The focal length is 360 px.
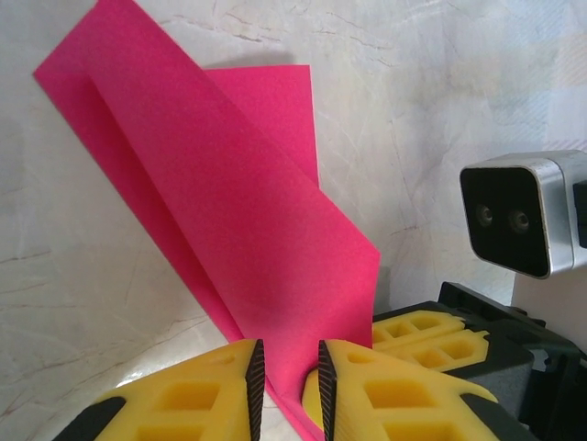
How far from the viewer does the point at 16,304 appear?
7.5 centimetres

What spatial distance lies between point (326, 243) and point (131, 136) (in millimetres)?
65

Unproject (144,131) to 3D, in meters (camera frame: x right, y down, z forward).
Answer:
(-0.035, -0.022, 0.087)

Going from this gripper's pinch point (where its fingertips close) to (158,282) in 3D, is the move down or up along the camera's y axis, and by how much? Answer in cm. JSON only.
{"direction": "up", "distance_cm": 1.9}

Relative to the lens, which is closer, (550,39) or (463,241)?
(463,241)

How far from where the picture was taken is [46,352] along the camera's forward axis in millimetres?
80

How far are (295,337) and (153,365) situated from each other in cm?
4.5

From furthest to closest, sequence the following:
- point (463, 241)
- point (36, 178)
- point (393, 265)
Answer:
1. point (463, 241)
2. point (393, 265)
3. point (36, 178)

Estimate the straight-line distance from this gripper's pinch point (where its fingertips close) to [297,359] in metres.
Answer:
0.030

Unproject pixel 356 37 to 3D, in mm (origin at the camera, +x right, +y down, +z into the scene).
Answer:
(26, -72, 139)

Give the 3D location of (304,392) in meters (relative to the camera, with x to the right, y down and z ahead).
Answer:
(0.005, 0.059, 0.123)

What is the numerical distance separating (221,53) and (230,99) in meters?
0.013

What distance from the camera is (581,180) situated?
0.115 metres

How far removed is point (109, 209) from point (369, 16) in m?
0.124

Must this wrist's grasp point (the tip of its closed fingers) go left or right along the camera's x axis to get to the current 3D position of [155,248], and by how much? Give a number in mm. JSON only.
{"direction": "left", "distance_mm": 36}

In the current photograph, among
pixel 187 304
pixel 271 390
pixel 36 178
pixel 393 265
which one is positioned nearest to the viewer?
pixel 36 178

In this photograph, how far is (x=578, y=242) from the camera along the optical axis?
0.118 meters

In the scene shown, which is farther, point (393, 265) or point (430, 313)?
point (393, 265)

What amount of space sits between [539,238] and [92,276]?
139 mm

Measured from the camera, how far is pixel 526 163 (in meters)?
0.122

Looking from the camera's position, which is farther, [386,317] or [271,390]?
[386,317]

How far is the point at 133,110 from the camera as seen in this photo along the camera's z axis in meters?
0.084

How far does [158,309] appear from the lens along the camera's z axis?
0.097 m

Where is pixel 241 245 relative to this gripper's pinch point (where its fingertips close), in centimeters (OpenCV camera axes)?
(-1.4, -2.8, 1.3)

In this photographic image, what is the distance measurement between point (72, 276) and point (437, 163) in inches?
7.08

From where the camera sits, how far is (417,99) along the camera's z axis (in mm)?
175

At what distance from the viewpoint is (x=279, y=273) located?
112mm
